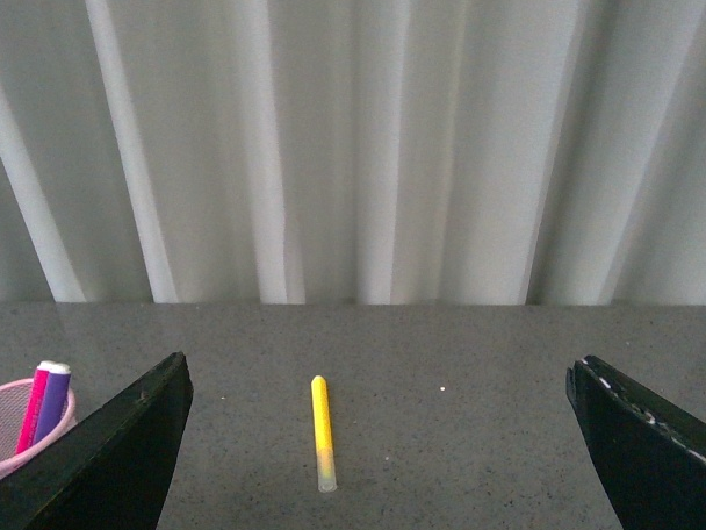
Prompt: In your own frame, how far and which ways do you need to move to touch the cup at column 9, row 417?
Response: left by 11.0 inches, down by 9.2 inches, forward by 7.5 inches

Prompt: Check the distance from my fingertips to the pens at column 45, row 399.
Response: 14.2 inches

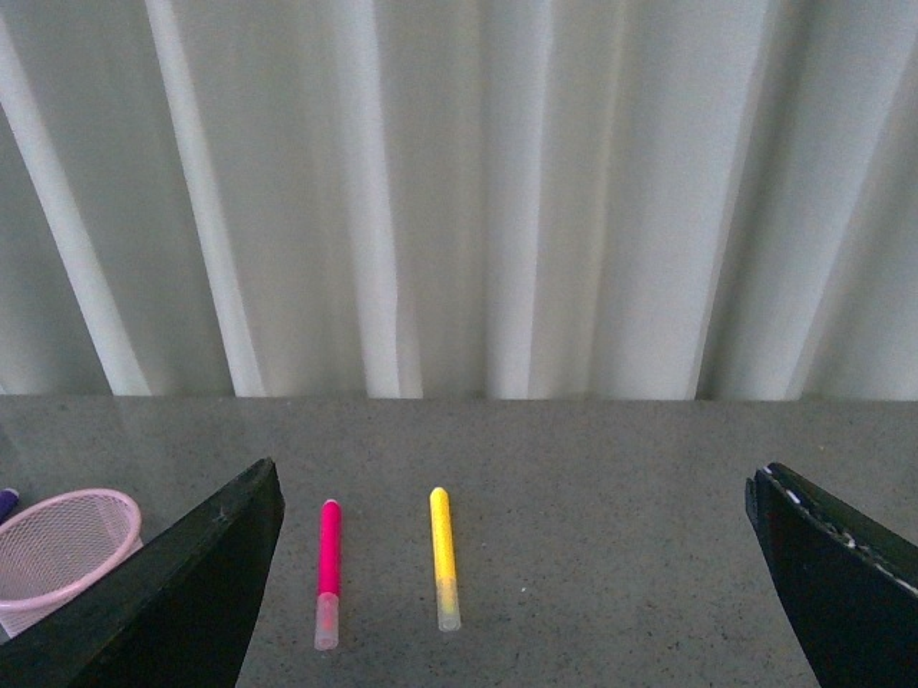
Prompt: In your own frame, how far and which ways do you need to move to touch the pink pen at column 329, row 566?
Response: left by 4.2 inches, down by 11.3 inches, forward by 8.4 inches

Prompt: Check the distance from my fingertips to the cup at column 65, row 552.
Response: 16.3 inches

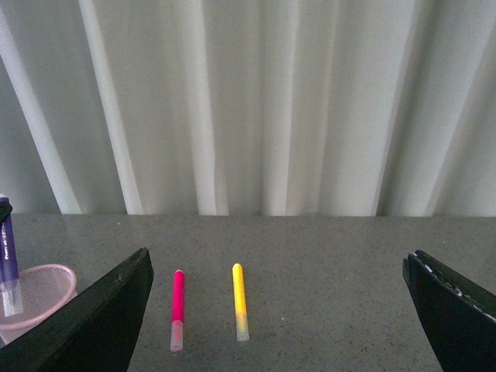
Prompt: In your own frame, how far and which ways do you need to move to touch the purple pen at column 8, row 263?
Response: left by 11.2 inches, down by 7.1 inches, forward by 7.2 inches

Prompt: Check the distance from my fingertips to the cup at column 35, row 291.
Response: 16.1 inches

